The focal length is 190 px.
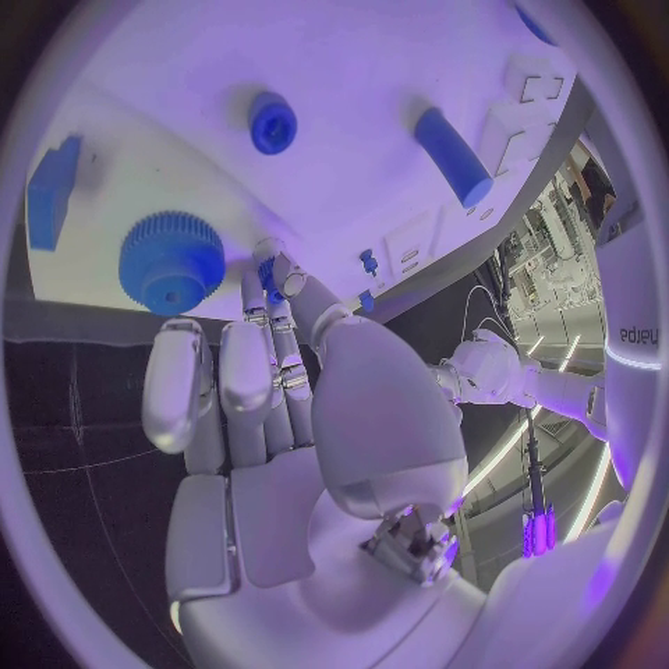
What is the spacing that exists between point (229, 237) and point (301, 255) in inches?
2.41

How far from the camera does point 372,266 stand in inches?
7.05

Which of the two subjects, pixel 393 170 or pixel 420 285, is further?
pixel 420 285

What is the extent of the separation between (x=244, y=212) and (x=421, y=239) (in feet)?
0.592

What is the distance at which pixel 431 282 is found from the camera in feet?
1.429

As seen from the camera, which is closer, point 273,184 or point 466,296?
point 273,184

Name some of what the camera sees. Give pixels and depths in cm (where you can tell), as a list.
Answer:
- blue gear [172, 259]: 6.8 cm
- blue round peg [272, 121]
- blue cylinder [453, 156]: 5.4 cm
- board [349, 84]

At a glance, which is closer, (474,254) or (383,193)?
(383,193)

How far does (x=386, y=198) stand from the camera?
10.3cm

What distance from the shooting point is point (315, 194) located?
0.084 metres

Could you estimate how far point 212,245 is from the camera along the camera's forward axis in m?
0.083

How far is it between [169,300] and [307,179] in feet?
0.291

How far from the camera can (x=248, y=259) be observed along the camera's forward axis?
121 mm

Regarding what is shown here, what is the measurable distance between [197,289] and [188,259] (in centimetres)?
1.6

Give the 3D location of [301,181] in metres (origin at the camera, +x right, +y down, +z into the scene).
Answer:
(-0.012, -0.055, 0.074)

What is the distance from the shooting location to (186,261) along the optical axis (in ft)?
0.240

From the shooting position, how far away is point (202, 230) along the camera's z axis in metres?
0.076

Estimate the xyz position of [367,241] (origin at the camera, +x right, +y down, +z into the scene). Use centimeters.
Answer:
(3.7, -7.0, 16.6)
